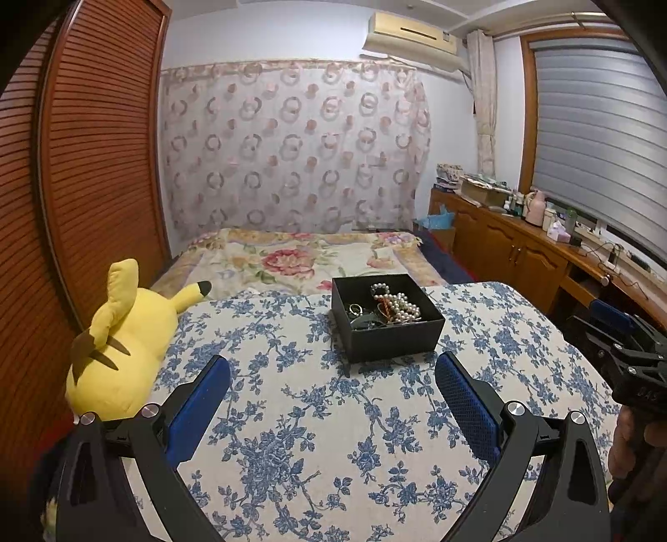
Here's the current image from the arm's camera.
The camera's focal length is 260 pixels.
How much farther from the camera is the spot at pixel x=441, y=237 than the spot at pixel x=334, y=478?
about 170.2 cm
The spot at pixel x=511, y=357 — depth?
about 31.4 cm
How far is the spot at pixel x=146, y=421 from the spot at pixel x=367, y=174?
about 225.5 cm
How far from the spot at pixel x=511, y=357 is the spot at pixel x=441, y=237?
about 174.7 cm
